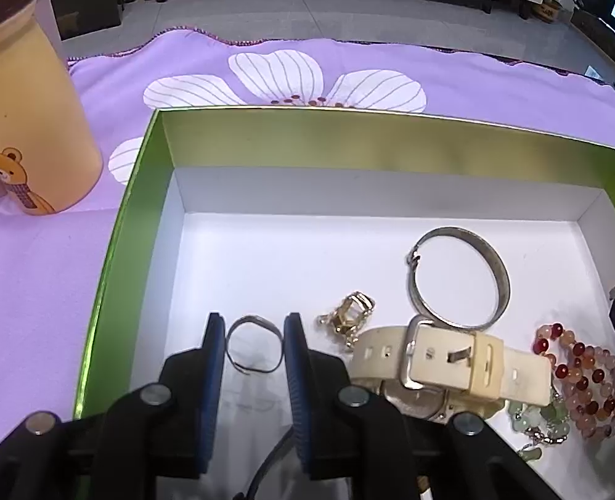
How far into the scene is point 47,20, counting from the camera in inches? Digits only. -> 8.4
please estimate depth for point 352,29
(in inches) Digits only. -> 49.0
Between point 8,395 and point 332,383, which is nearer the lens? -> point 332,383
Identify whichever of point 124,328 and point 402,460 lies farther from the camera. -> point 124,328
